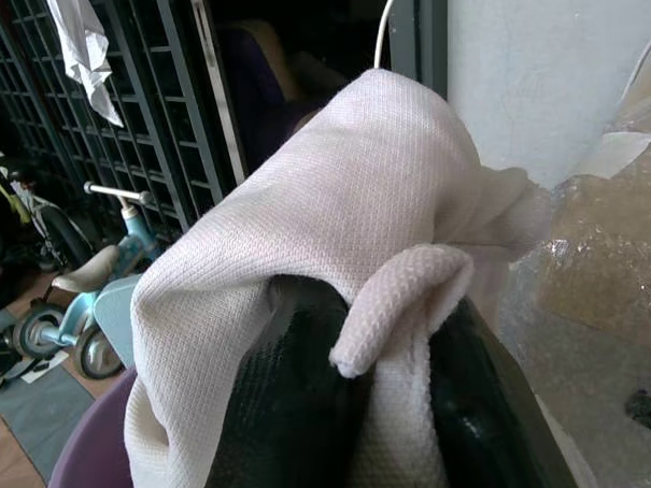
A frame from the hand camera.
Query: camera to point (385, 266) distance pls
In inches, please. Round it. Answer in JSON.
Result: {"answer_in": 3}
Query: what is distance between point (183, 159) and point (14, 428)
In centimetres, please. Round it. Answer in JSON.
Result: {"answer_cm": 88}
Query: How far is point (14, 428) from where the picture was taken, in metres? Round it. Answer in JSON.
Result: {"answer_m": 1.19}
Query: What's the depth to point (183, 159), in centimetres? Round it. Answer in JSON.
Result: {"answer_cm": 139}
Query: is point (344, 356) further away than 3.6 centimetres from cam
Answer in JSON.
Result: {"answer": true}
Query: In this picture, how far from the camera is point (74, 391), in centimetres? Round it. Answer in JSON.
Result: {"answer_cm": 127}
